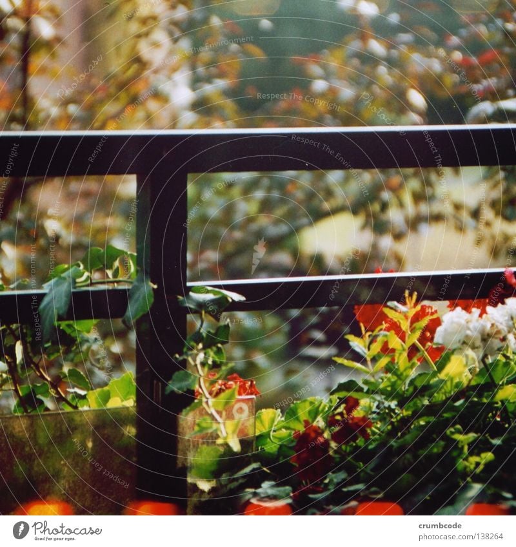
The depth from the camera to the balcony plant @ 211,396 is 112 cm.
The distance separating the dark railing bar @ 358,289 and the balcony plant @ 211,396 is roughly 20 cm.
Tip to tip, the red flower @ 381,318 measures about 11 cm.
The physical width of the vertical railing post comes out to 5 cm.
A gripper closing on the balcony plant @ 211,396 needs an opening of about 10 cm.
